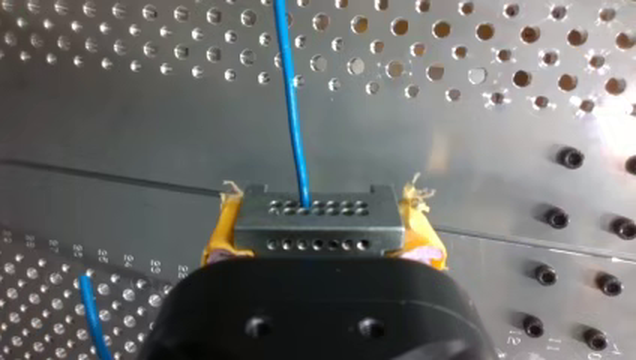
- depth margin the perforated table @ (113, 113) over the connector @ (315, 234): 0.17 metres
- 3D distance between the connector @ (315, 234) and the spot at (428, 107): 0.14 metres
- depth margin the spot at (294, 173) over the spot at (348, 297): 0.18 metres
